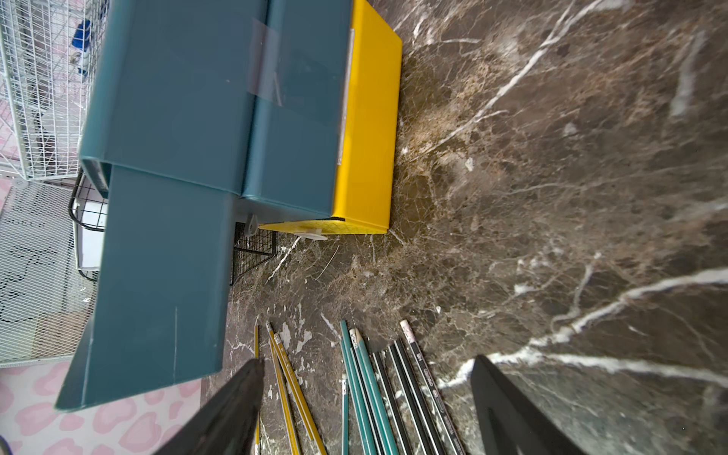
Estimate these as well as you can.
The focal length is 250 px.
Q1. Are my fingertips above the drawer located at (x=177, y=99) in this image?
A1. No.

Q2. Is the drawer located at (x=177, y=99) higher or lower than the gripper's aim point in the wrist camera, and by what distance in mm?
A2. Moving 85 mm up aligns it.

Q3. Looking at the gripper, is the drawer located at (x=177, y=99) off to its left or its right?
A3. Hmm, left.

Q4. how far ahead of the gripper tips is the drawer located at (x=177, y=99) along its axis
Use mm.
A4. 94 mm ahead.

